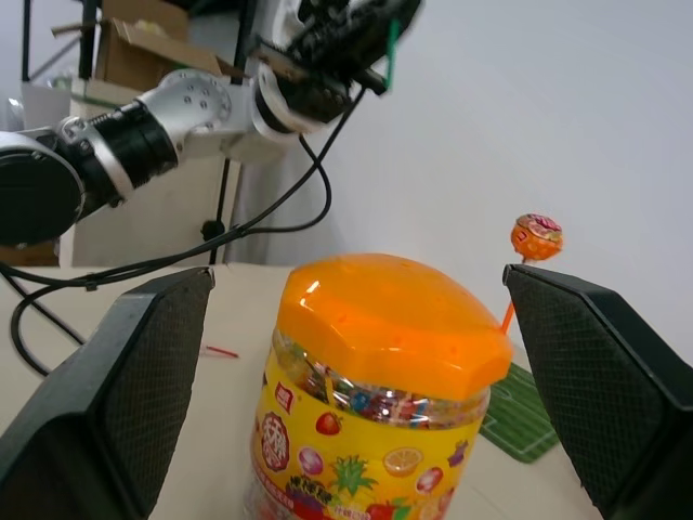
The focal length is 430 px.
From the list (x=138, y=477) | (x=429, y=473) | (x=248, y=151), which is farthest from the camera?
(x=248, y=151)

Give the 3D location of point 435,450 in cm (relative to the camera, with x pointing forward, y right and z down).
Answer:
(22.6, 5.2, 10.3)

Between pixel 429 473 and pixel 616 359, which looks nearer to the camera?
pixel 616 359

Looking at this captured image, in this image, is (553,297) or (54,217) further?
(54,217)

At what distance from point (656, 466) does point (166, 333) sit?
0.077 m

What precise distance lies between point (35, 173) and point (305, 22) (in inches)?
7.40

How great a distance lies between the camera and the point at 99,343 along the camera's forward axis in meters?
0.065

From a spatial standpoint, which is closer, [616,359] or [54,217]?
[616,359]

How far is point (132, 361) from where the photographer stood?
63mm

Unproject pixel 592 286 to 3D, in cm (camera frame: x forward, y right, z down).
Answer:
(7.7, 4.6, 0.5)

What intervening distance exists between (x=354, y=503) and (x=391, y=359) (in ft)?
0.270

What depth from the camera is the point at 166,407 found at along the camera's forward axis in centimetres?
7.3

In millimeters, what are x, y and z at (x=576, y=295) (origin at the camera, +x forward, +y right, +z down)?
(75, 42, 7)

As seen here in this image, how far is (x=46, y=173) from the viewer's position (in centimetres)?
25.0

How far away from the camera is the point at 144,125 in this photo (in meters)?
0.291

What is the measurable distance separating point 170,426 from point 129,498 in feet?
0.046

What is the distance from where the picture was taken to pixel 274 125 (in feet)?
1.020

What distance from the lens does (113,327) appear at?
2.66 inches

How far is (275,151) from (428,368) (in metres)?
0.218

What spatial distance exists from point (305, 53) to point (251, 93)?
2.49 inches

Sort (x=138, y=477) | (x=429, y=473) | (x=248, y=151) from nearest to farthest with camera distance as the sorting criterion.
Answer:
1. (x=138, y=477)
2. (x=429, y=473)
3. (x=248, y=151)

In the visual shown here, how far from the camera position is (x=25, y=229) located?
0.827 feet

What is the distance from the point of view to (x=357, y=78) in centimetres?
28.4
